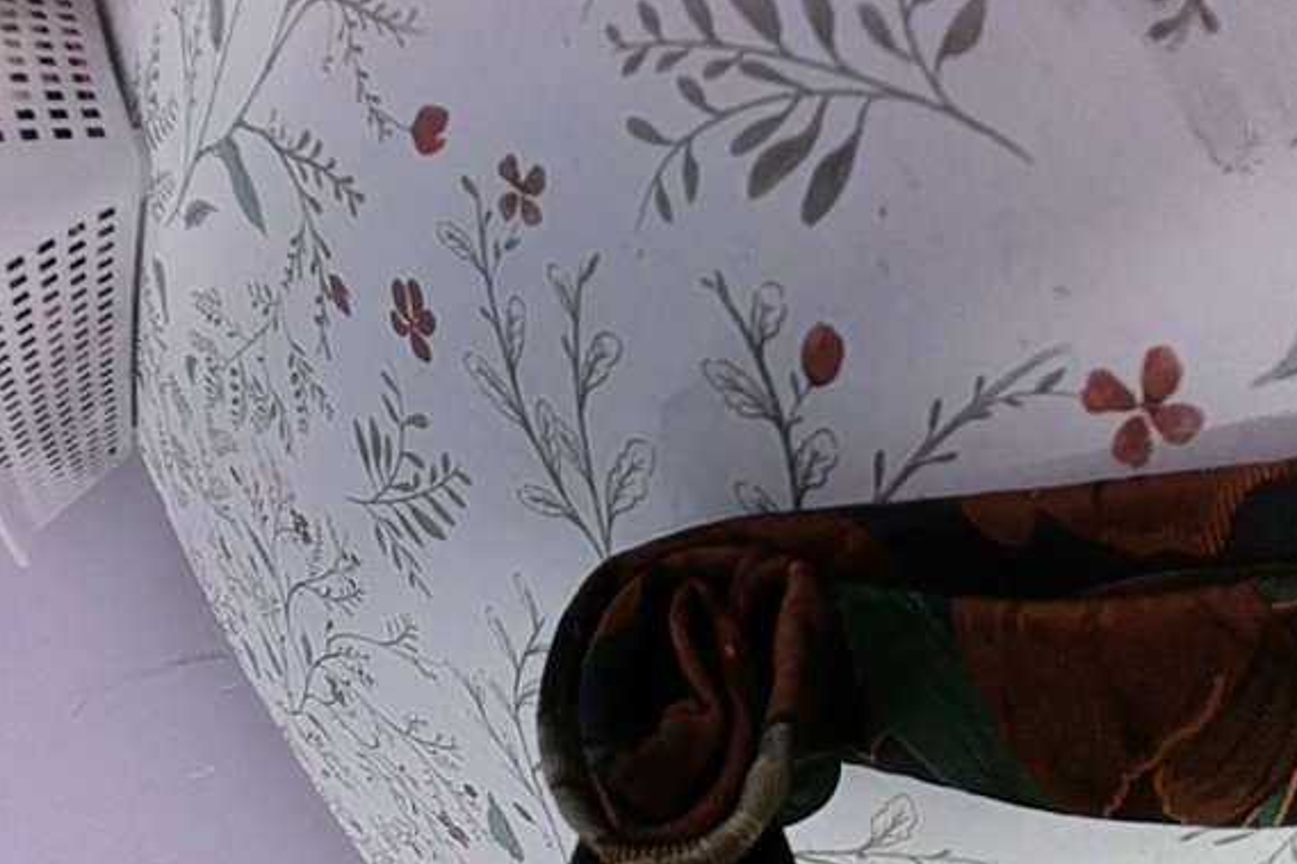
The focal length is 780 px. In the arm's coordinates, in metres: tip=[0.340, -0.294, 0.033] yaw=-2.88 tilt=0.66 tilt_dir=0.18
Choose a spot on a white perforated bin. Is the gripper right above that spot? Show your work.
White perforated bin: pixel (46, 140)
Spot straight below the gripper: (802, 692)
Gap right in the image ≈ -0.271 m
Gap up in the image ≈ 0.101 m
Image right, in the arm's axes = (cos(yaw), sin(yaw)) = (cos(-2.88), sin(-2.88)) = (-0.966, -0.259)
Image up, in the arm's axes = (-sin(yaw), cos(yaw)) = (0.259, -0.966)
Move = gap right * image right + gap up * image up = -0.271 * (-0.966, -0.259) + 0.101 * (0.259, -0.966) = (0.288, -0.027) m
Goal = tip + move = (0.340, -0.294) + (0.288, -0.027) = (0.628, -0.321) m
Distance to move = sqrt(0.288^2 + (-0.027)^2) = 0.289 m
Lined up (within 0.02 m)? 0.289 >= 0.02, so no
